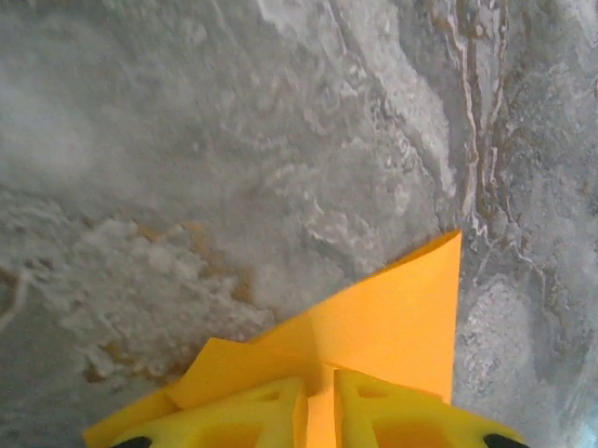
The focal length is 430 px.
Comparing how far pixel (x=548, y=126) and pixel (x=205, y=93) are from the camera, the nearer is pixel (x=205, y=93).
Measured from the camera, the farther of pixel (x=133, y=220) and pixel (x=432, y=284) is pixel (x=432, y=284).
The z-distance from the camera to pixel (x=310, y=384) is 0.092 m.
